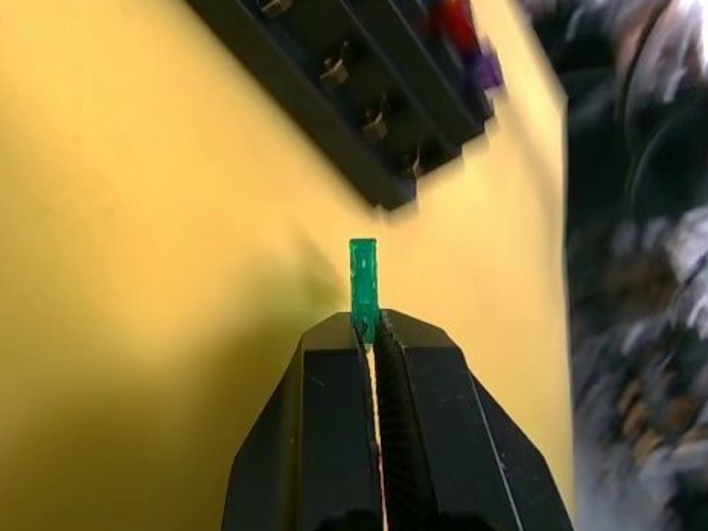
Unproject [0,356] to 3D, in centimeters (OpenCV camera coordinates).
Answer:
(-4.2, 1.1, 6.8)

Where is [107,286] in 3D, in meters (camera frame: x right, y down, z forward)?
(-0.035, 0.003, 0.082)

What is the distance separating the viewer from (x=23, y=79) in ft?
0.27

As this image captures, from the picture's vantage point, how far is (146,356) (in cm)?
8.3

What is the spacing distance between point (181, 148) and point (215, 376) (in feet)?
0.13

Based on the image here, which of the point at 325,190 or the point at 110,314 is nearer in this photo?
the point at 110,314

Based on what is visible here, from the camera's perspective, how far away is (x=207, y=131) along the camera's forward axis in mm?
113

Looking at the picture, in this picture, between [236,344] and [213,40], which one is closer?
[236,344]

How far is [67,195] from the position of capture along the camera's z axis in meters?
0.08

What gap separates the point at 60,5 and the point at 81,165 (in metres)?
0.03

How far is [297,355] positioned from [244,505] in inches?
0.99

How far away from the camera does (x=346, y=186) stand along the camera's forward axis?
155 mm

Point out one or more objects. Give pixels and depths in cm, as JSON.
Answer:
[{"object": "green fuse", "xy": [363, 286], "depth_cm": 10.3}]

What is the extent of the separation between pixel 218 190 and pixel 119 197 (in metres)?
0.02

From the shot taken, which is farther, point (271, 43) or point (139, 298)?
point (271, 43)

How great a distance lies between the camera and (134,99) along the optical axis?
0.10 metres

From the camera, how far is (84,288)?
79 millimetres

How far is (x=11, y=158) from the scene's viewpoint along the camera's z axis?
7.6 cm
